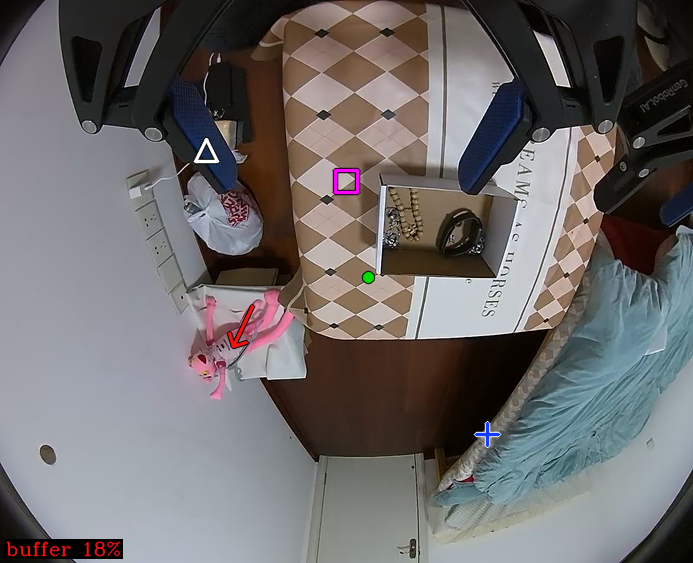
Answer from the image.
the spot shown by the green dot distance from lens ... 17.2 inches
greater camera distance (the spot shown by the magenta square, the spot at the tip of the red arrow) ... the spot at the tip of the red arrow
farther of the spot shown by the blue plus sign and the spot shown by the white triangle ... the spot shown by the blue plus sign
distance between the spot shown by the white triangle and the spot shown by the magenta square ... 11.5 inches
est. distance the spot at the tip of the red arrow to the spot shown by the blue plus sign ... 43.7 inches
